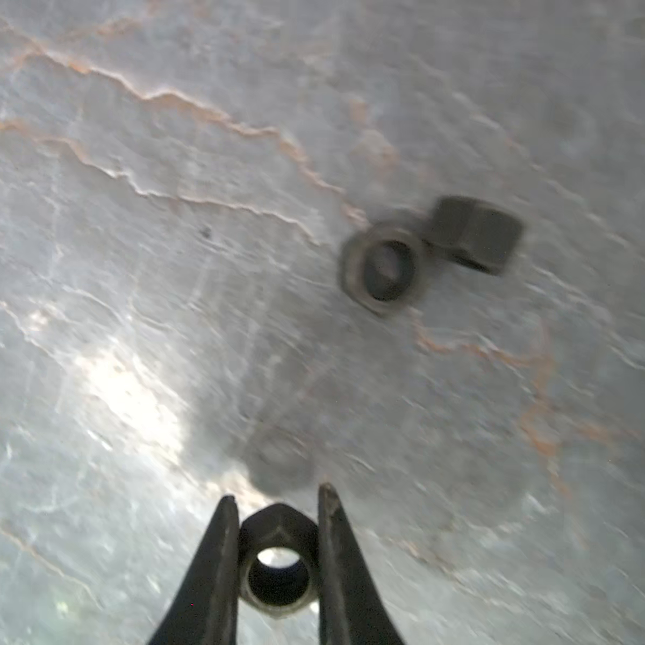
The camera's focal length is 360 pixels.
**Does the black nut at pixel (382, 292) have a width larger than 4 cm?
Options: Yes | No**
No

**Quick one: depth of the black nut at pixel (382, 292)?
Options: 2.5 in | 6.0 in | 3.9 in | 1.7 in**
3.9 in

